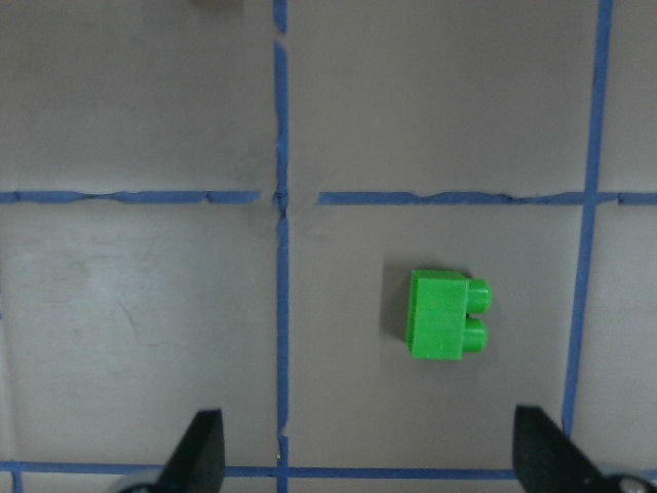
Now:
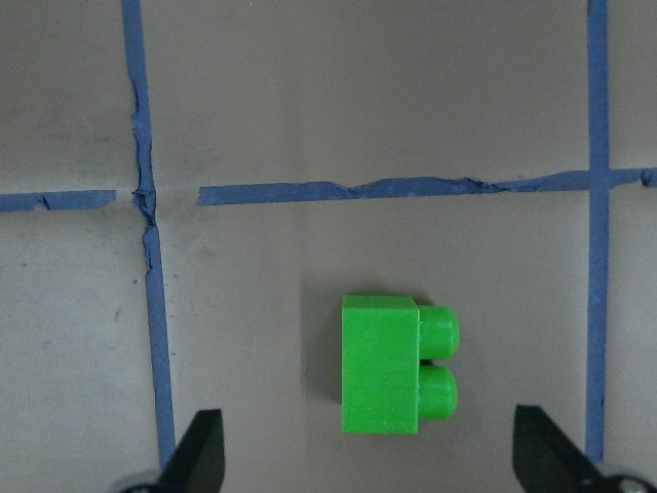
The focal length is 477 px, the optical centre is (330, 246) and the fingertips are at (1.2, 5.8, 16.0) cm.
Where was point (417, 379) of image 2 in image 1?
[463, 325]
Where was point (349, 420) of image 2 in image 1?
[417, 349]
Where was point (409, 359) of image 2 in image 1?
[458, 313]
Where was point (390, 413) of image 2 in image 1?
[444, 346]
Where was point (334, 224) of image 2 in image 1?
[409, 221]
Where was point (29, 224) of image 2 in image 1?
[196, 213]
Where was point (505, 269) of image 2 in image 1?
[523, 255]
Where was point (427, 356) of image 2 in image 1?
[470, 311]
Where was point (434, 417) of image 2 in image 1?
[471, 350]
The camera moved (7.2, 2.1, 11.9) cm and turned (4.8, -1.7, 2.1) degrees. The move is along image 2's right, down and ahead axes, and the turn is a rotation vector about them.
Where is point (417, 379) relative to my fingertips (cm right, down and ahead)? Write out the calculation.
Same point in image 1: (463, 325)
Lens distortion: small
Corrected for the turn = (463, 325) rotated by (-4.8, 1.7, -2.1) degrees = (484, 362)
Parallax in x = 484 - 417 = 67 px
Pixels from centre = 484 - 330 = 154 px
Depth = (focal length * move right - pixels from centre * move ahead) / parallax = (477 * 7.2 - 154 * 11.9) / 67 = (3434.4 - 1832.6) / 67 = 1601.8 / 67 = 23.9 cm
Right of the camera = (x - centre x) * depth / focal length = (417 - 330) * 23.9 / 477 = 4.4 cm
Down from the camera = (y - centre y) * depth / focal length = (379 - 246) * 23.9 / 477 = 6.7 cm
Offset = (right, down, depth) - fingertips = (4.4, 6.7, 23.9) - (1.2, 5.8, 16.0) = (3.2, 0.9, 7.9) cm
Is that point where the fingertips would close? no
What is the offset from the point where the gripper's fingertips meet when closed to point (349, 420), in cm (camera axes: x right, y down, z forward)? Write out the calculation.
Same point in image 1: (417, 349)
Lens distortion: small
Corrected for the turn = (417, 349) rotated by (-4.8, 1.7, -2.1) degrees = (438, 389)
Parallax in x = 438 - 349 = 89 px
Pixels from centre = 438 - 330 = 108 px
Depth = (focal length * move right - pixels from centre * move ahead) / parallax = (477 * 7.2 - 108 * 11.9) / 89 = (3434.4 - 1285.2) / 89 = 2149.2 / 89 = 24.1 cm
Right of the camera = (x - centre x) * depth / focal length = (349 - 330) * 24.1 / 477 = 1.0 cm
Down from the camera = (y - centre y) * depth / focal length = (420 - 246) * 24.1 / 477 = 8.8 cm
Offset = (right, down, depth) - fingertips = (1.0, 8.8, 24.1) - (1.2, 5.8, 16.0) = (-0.2, 3.0, 8.1) cm
Is that point where the fingertips would close? no
